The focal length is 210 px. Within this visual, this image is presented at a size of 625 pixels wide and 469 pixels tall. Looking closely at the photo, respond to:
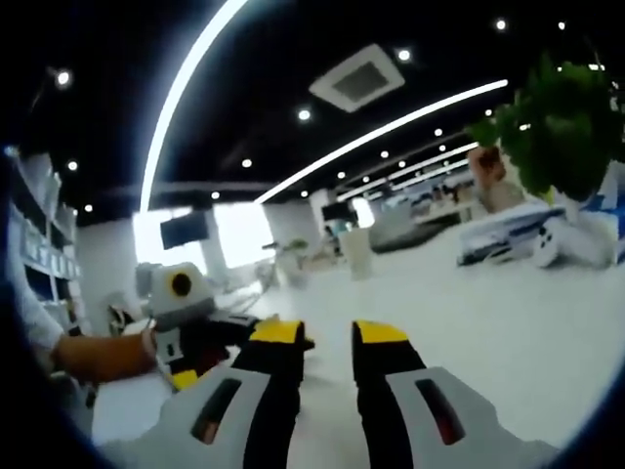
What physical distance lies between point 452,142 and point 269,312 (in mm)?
6337

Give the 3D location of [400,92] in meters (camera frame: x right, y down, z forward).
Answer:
(1.305, -2.317, 2.840)

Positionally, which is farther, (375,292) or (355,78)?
(355,78)

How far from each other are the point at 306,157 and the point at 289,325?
4836 millimetres

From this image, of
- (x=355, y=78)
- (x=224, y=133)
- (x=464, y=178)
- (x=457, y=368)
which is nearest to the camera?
(x=457, y=368)

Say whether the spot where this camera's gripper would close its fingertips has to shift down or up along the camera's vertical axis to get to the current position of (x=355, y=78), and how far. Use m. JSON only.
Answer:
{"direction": "up", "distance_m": 1.908}

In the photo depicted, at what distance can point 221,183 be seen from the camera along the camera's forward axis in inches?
168.63

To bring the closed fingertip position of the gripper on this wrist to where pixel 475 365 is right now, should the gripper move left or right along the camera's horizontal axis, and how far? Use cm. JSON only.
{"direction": "right", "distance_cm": 9.9}

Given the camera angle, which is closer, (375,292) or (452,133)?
(375,292)

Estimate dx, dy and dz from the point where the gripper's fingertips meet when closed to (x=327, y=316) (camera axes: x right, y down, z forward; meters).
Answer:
(-0.006, 0.094, 0.202)

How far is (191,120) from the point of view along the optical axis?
217.8cm

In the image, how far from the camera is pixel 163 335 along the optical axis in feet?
0.463

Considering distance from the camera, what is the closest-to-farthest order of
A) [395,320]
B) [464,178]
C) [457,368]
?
1. [457,368]
2. [395,320]
3. [464,178]

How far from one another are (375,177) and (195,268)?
5668 millimetres

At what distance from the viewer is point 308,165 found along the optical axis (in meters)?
4.918

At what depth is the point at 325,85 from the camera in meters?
2.135

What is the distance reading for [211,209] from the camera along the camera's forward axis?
14.844 feet

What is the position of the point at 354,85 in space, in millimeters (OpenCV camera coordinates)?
(380, -1838, 2218)

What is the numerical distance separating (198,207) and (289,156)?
2.474 metres

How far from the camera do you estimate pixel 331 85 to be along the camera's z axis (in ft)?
7.037

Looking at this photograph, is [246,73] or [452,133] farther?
[452,133]

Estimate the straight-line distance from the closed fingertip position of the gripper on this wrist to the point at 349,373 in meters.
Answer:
0.082

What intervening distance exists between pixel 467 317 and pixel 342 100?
2.994m

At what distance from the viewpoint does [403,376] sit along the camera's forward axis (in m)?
0.052

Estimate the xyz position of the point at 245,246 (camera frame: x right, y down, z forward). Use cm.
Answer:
(-196.0, 47.4, 489.5)

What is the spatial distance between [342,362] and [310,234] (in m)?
5.470

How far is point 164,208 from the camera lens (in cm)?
365.0
